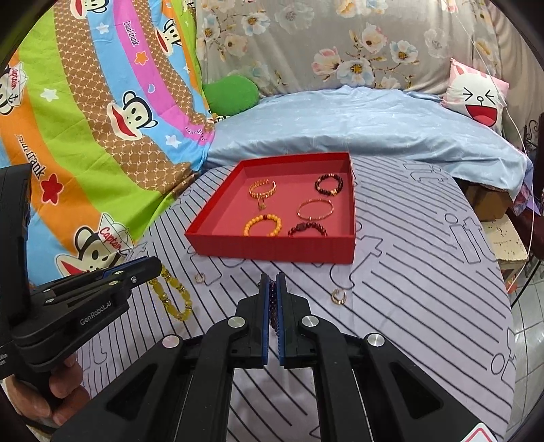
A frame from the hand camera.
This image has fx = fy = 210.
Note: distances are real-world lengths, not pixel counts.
distance from the point at (216, 351) to the point at (427, 216)? No need to be exact.
Answer:
14in
does the point at (182, 179) sit further than 10in away from the lens
Answer:
yes
How far does the camera sit from the point at (334, 132)? No need to be exact.
Answer:
21in
Depth check: which is nearer the camera, the point at (216, 351) or the point at (138, 321)?
Answer:
the point at (216, 351)
What's the distance to the point at (427, 216) from the camera position? No need to be exact.
Answer:
11in
